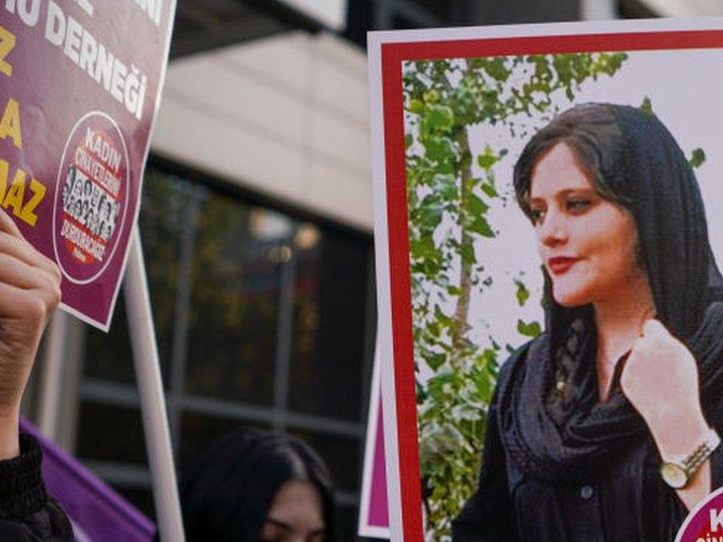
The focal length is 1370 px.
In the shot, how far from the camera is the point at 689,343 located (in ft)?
4.53

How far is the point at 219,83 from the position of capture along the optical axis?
6837 millimetres

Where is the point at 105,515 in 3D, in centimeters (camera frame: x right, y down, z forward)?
(-55, 53, 296)

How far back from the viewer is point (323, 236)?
26.5ft

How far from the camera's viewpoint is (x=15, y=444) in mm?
1447

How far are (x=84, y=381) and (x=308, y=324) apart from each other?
2.07m

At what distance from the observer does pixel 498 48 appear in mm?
1456

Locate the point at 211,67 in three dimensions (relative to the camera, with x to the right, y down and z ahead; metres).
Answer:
(-0.74, -1.00, 6.76)

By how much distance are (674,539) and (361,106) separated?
6838mm

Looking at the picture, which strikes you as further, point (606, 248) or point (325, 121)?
point (325, 121)

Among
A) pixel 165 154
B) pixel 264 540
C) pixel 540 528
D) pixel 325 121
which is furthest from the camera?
pixel 325 121

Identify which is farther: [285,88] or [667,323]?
[285,88]

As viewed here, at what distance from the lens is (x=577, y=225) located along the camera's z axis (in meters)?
1.41

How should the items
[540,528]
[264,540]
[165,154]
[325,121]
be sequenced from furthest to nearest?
[325,121]
[165,154]
[264,540]
[540,528]

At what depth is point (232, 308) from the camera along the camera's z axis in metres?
7.50

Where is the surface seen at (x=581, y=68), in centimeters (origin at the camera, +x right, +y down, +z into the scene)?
(23, -22, 145)

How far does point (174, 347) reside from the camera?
706cm

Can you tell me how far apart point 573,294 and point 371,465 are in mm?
1367

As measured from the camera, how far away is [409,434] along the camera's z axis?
1396mm

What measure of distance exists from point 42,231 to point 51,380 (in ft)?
15.1

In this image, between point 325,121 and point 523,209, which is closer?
point 523,209

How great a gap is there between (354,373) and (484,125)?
7023mm

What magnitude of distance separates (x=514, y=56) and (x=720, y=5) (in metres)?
7.26
